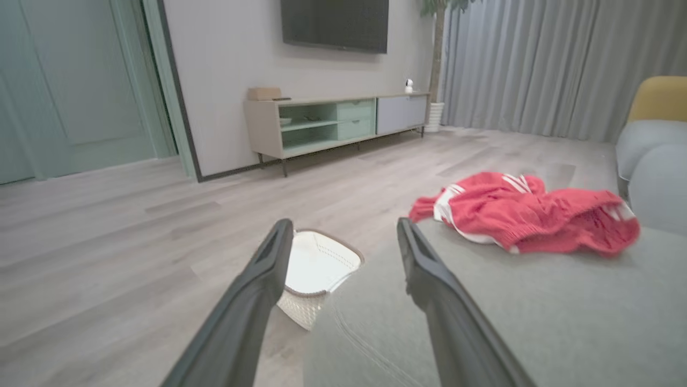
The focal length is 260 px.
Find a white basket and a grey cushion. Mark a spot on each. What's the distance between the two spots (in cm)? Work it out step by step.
White basket: at (323, 259), depth ≈ 79.3 cm
Grey cushion: at (585, 310), depth ≈ 26.0 cm
Offset across the image ≈ 31.7 cm
Depth offset = 79.3 - 26.0 = 53.3 cm
Total distance = sqrt(offset across the image^2 + depth offset^2) = sqrt(31.7^2 + 53.3^2) = 62.0 cm
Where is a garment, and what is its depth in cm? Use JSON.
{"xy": [499, 208], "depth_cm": 37.9}
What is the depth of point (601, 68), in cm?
261.1
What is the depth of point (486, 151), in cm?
241.8
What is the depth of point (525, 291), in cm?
29.3
